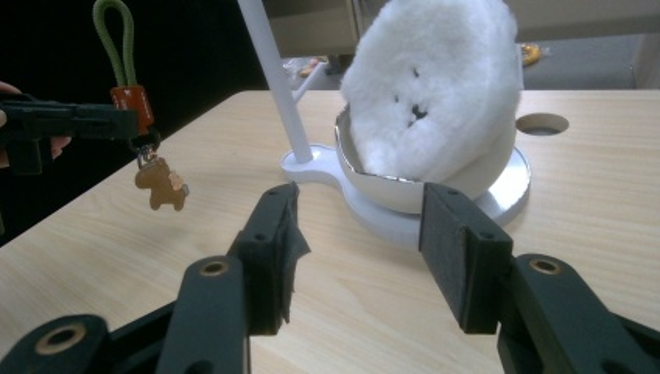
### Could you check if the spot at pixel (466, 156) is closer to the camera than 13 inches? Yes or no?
Yes

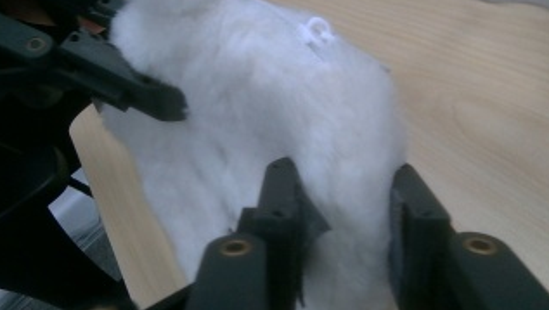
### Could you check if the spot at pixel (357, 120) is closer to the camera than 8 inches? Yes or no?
Yes

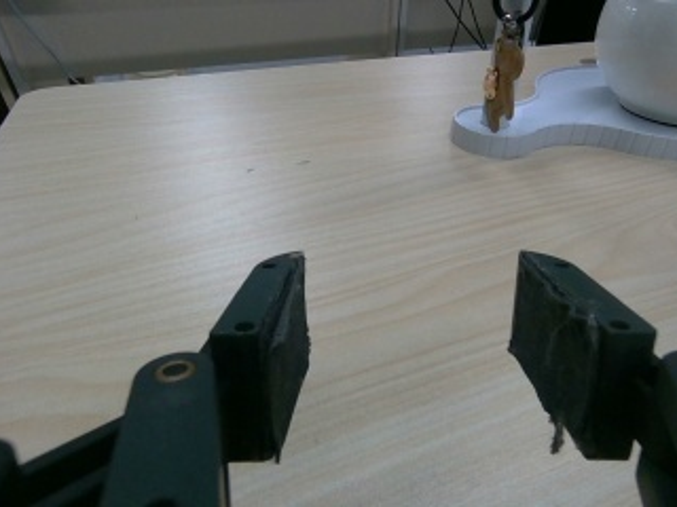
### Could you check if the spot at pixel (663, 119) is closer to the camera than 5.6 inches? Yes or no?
No

